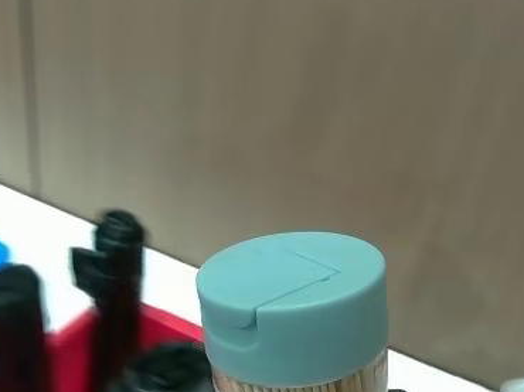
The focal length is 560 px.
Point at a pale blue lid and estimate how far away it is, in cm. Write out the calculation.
Pixel: (293, 303)
Endpoints: (203, 314), (385, 304)
Size in the image = sqrt((385 - 203)**2 + (314 - 304)**2) = 182 px
Physical size ~ 4.0 cm
Depth = focal length * physical size / size in the image = 560 * 4.0 / 182 = 12.3 cm
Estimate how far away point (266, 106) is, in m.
0.52
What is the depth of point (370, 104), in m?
0.48
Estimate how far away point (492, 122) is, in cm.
44.4
